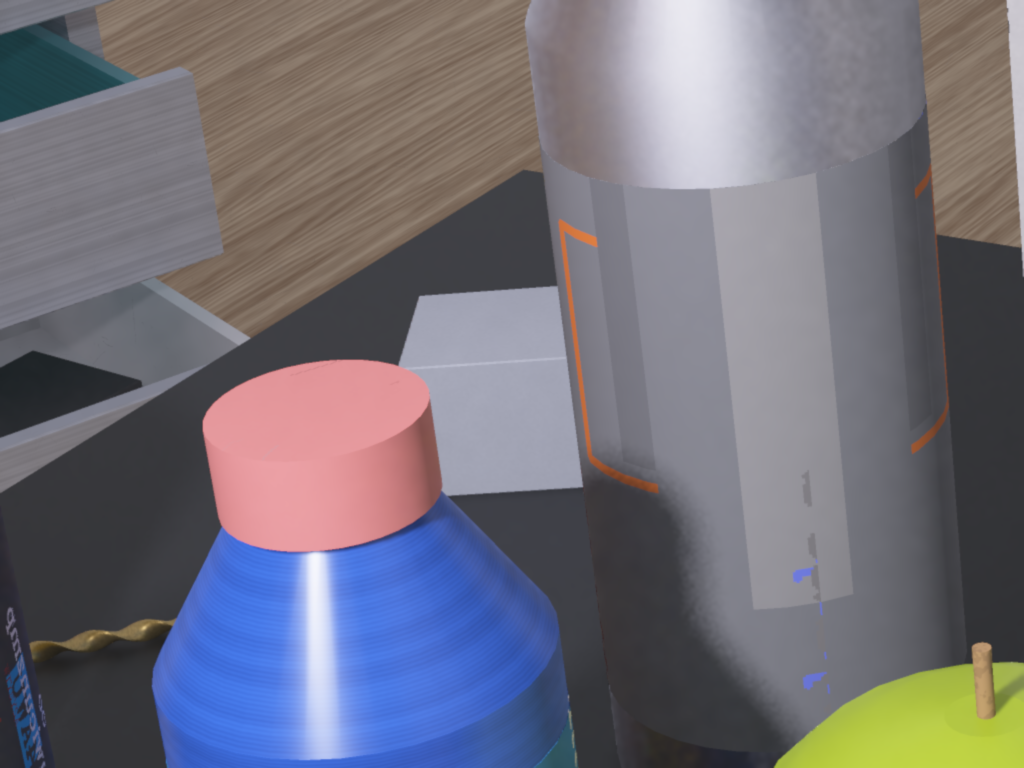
Question: Next, the distance between the spot at (394, 459) and the bottle located at (353, 597).
Answer: 1.9cm

Question: Am I right that the spot at (473, 745) is closer to the camera than the spot at (152, 97), or not?
Answer: Yes

Question: In terms of distance from the camera, does the spot at (785, 288) exceed the spot at (15, 665)?
Answer: Yes

Question: Does the bottle located at (353, 597) sit beyond the 90cm mark from the camera?
Answer: No

